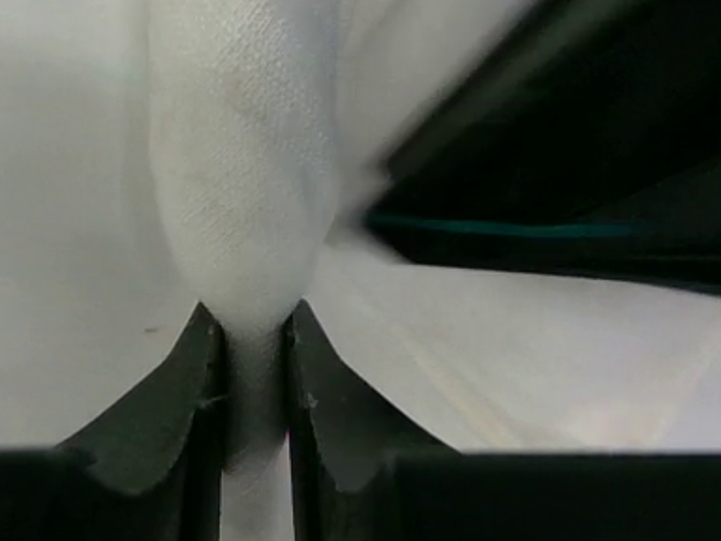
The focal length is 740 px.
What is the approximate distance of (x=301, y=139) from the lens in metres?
0.134

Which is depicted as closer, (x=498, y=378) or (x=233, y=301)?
(x=233, y=301)

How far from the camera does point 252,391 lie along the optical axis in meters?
0.136

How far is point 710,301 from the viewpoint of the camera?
0.239 m

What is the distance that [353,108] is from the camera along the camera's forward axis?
15.4 cm

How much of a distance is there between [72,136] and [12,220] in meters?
0.020

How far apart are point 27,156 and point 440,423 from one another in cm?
13.2

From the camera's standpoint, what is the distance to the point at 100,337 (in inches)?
5.91

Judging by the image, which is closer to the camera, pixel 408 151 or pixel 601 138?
pixel 601 138

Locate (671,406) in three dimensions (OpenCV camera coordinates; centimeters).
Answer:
(9.9, 4.3, 25.4)

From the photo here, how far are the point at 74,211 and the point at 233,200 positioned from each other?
31mm

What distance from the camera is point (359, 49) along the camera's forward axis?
149mm

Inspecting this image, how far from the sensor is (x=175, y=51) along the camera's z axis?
0.127m

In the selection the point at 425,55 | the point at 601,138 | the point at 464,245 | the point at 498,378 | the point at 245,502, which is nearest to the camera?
the point at 601,138

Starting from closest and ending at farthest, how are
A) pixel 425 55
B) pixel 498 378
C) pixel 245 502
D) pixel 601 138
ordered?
pixel 601 138 < pixel 425 55 < pixel 245 502 < pixel 498 378

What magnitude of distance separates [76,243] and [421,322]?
0.291ft

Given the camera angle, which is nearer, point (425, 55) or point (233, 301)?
point (233, 301)

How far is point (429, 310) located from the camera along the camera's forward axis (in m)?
0.189

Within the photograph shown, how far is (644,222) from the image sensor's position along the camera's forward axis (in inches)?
4.46

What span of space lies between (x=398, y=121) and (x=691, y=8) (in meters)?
0.073

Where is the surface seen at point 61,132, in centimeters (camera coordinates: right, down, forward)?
(-5.5, -2.5, 12.8)

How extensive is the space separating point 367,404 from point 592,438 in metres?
0.170

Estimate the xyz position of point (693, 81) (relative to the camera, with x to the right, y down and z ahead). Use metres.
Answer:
(0.044, -0.025, 0.101)
